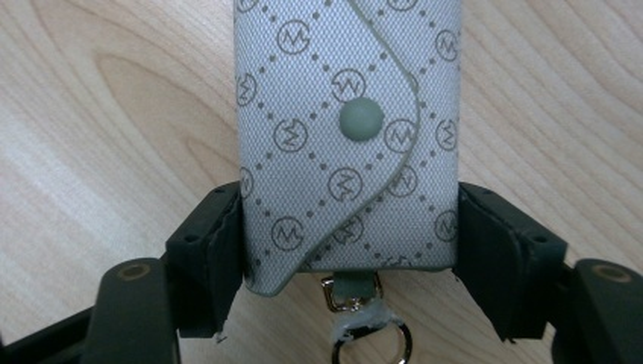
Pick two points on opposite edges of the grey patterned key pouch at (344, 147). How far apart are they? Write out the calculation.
True size ≈ 5.0 cm
Edge pixels: (240, 147), (455, 147)
Apparent size = 455 - 240 = 215 px
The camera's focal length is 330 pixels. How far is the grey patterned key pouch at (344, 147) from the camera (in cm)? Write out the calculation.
Distance from the camera = focal length × true size / apparent size = 330 × 5.0 / 215 = 7.7 cm
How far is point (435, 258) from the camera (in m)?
0.080
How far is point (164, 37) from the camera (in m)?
0.106
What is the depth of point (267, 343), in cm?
11.3
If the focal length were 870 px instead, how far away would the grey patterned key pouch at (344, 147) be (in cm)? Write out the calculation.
Distance from the camera = focal length × true size / apparent size = 870 × 5.0 / 215 = 20.2 cm
